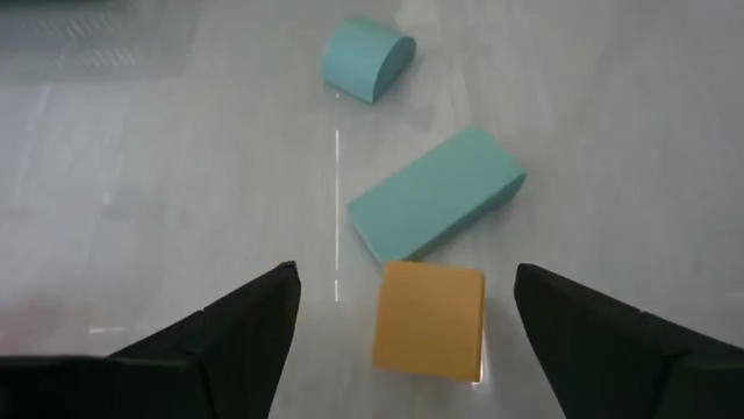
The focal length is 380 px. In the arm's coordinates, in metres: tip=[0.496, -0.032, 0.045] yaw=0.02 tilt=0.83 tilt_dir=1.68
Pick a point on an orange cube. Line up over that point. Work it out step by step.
Orange cube: pixel (429, 320)
Where the gripper would land: (410, 278)
Offset right in the image: about 0.005 m
Offset up in the image: about -0.012 m
Image right, in the arm's axes = (cos(yaw), sin(yaw)) = (cos(0.02), sin(0.02)) = (1.000, 0.020)
Image up, in the arm's axes = (-sin(yaw), cos(yaw)) = (-0.020, 1.000)
Move = offset right * image right + offset up * image up = 0.005 * (1.000, 0.020) + (-0.012) * (-0.020, 1.000) = (0.005, -0.012) m
Target = tip + move = (0.496, -0.032) + (0.005, -0.012) = (0.501, -0.044) m
Length of the move = sqrt(0.005^2 + (-0.012)^2) = 0.013 m
Lined up before the move (within 0.02 m)? 0.013 < 0.02, so yes
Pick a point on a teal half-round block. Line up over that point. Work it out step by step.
Teal half-round block: pixel (366, 58)
Where the gripper would land: (410, 278)
Offset right in the image: about -0.014 m
Offset up in the image: about 0.094 m
Image right, in the arm's axes = (cos(yaw), sin(yaw)) = (cos(0.02), sin(0.02)) = (1.000, 0.020)
Image up, in the arm's axes = (-sin(yaw), cos(yaw)) = (-0.020, 1.000)
Move = offset right * image right + offset up * image up = -0.014 * (1.000, 0.020) + 0.094 * (-0.020, 1.000) = (-0.016, 0.094) m
Target = tip + move = (0.496, -0.032) + (-0.016, 0.094) = (0.480, 0.062) m
Length of the move = sqrt((-0.016)^2 + 0.094^2) = 0.095 m
Lined up before the move (within 0.02 m)? 0.095 >= 0.02, so no
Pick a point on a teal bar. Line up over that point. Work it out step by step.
Teal bar: pixel (436, 192)
Where the gripper would land: (410, 278)
Offset right in the image: about 0.011 m
Offset up in the image: about 0.035 m
Image right, in the arm's axes = (cos(yaw), sin(yaw)) = (cos(0.02), sin(0.02)) = (1.000, 0.020)
Image up, in the arm's axes = (-sin(yaw), cos(yaw)) = (-0.020, 1.000)
Move = offset right * image right + offset up * image up = 0.011 * (1.000, 0.020) + 0.035 * (-0.020, 1.000) = (0.010, 0.035) m
Target = tip + move = (0.496, -0.032) + (0.010, 0.035) = (0.506, 0.003) m
Length of the move = sqrt(0.010^2 + 0.035^2) = 0.036 m
Lined up before the move (within 0.02 m)? 0.036 >= 0.02, so no
